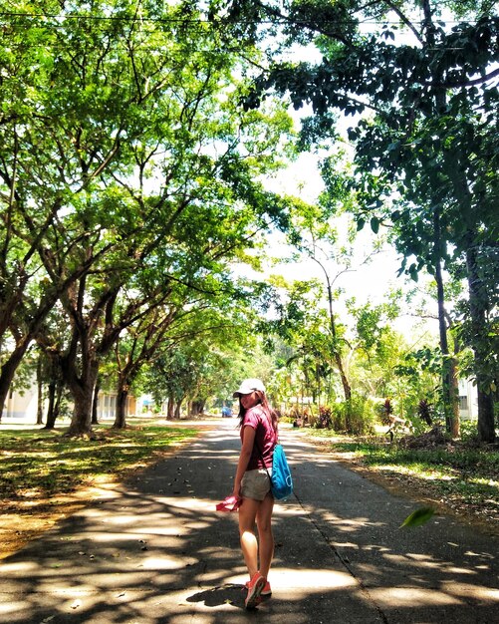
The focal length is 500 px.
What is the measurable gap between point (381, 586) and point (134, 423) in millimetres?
38170

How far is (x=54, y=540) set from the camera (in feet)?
17.7

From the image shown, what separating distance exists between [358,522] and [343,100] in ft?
17.7

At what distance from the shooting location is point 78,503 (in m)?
7.38

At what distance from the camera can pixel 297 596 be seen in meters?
3.88

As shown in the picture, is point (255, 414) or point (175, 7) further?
point (175, 7)

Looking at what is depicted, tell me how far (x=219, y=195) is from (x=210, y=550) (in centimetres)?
1182

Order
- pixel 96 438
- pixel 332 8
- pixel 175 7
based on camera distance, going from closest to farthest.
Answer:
1. pixel 332 8
2. pixel 175 7
3. pixel 96 438

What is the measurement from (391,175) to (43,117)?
8.41 meters

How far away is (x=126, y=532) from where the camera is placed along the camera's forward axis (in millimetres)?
5723

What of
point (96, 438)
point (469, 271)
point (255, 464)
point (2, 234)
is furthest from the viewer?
point (96, 438)

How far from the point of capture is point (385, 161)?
5.57 m

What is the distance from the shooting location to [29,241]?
1367 centimetres

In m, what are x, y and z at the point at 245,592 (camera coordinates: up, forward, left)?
(-2.23, 3.98, 0.03)

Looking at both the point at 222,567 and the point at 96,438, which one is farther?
the point at 96,438

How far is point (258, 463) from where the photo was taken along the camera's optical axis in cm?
406

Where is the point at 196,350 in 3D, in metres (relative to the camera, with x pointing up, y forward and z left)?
(-2.64, 34.38, 3.63)

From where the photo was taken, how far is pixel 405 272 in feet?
19.4

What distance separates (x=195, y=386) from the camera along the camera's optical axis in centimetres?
4922

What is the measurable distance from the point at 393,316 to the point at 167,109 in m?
16.3

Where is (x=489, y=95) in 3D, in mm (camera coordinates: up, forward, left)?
(2119, 4883, -2347)

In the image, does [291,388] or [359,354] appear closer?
[359,354]

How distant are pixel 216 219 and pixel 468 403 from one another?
1304 inches
